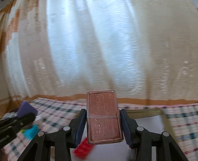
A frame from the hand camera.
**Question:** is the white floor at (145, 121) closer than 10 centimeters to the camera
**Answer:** No.

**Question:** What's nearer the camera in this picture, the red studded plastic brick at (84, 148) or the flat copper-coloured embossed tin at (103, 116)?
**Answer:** The flat copper-coloured embossed tin.

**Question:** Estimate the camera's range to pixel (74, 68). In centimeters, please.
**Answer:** Around 44.8 centimeters.

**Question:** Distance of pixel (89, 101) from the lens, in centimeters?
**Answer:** Around 12.1 centimeters.

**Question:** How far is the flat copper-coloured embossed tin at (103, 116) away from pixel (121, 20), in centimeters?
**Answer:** Around 29.8 centimeters.

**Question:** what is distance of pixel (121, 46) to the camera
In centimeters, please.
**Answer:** Around 29.5 centimeters.

